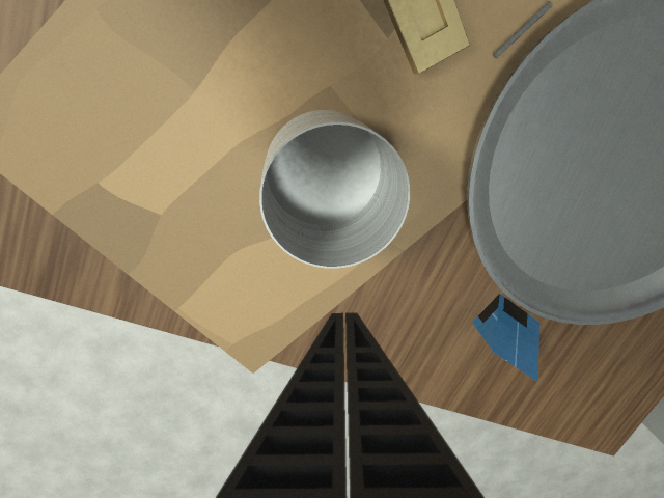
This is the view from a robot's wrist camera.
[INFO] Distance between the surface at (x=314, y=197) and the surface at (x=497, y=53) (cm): 14.5
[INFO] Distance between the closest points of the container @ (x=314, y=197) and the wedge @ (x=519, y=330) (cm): 13.2
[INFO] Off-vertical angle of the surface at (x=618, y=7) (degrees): 63
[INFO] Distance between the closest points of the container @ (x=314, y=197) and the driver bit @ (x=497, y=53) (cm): 8.8
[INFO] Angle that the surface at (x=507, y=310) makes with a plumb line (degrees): 38
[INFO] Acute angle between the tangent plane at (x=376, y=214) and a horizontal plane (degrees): 89
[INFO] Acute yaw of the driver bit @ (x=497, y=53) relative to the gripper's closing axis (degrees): 41
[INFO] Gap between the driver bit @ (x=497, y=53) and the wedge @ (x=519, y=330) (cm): 17.2
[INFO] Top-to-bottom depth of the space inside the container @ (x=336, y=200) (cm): 6.4
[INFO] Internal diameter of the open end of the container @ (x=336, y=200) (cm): 7.8
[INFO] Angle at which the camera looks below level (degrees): 66
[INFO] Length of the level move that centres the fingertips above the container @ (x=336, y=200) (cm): 1.3
